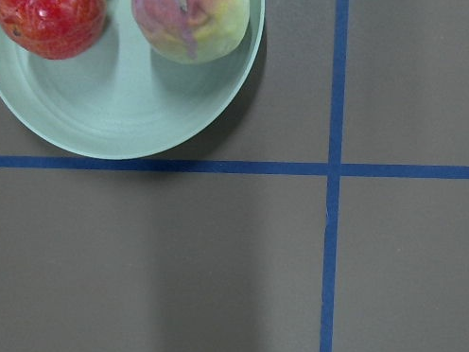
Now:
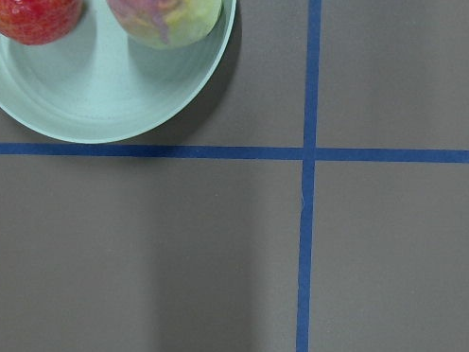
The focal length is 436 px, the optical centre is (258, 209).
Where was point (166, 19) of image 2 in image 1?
[196, 35]
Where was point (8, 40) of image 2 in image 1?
[29, 54]
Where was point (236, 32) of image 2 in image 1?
[263, 47]
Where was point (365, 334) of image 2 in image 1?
[390, 351]
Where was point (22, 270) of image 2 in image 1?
[42, 285]
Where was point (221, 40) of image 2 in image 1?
[248, 55]
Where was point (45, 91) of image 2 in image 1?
[67, 105]
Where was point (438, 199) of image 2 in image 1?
[464, 215]
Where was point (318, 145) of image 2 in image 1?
[343, 160]
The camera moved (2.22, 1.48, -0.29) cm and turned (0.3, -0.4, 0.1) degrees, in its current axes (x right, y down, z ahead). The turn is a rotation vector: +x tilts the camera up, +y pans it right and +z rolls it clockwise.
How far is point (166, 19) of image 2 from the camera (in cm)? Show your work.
In image 1: (196, 35)
Lens distortion: small
Corrected for the turn = (196, 35) rotated by (-0.3, 0.4, -0.1) degrees = (199, 38)
Disparity in x = 199 - 166 = 33 px
Pixels from centre = 199 - 258 = -59 px
Depth = (focal length · move right - pixels from centre · move ahead) / disparity = (436 · 2.22 - (-59) · (-0.29)) / 33 = (967.92 - 17.11) / 33 = 950.81 / 33 = 28.8 cm
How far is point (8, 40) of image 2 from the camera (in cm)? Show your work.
In image 1: (29, 54)
Lens distortion: small
Corrected for the turn = (29, 54) rotated by (-0.3, 0.4, -0.1) degrees = (33, 58)
Disparity in x = 33 - 8 = 25 px
Pixels from centre = 33 - 258 = -225 px
Depth = (focal length · move right - pixels from centre · move ahead) / disparity = (436 · 2.22 - (-225) · (-0.29)) / 25 = (967.92 - 65.25) / 25 = 902.67 / 25 = 36.1 cm
